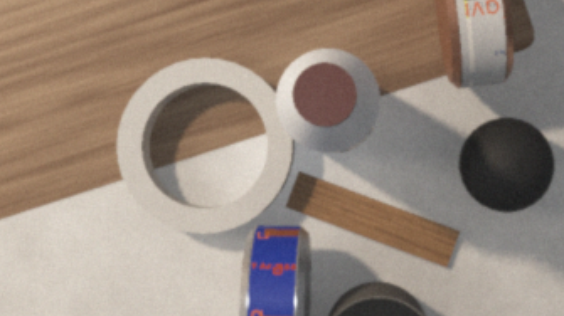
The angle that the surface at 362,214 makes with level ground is 0°.
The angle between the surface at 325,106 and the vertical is 90°.
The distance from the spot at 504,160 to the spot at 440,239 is 0.079 m.
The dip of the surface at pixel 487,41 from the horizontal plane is 29°.
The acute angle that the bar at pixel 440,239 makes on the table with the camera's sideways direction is 21°.
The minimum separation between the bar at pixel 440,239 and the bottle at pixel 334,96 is 0.016 m.
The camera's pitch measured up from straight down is 4°.
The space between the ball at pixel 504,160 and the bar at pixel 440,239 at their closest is 0.026 m.
